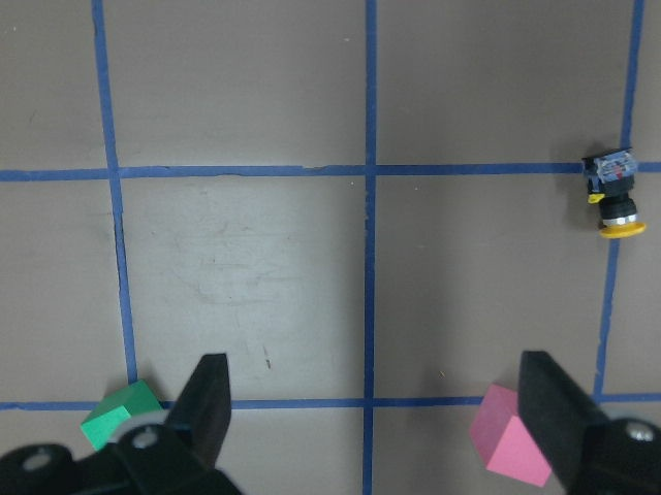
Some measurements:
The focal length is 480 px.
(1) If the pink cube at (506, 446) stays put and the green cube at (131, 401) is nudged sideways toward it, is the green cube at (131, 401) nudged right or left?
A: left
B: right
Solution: B
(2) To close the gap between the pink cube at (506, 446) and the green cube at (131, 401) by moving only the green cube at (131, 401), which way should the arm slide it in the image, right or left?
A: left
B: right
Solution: B
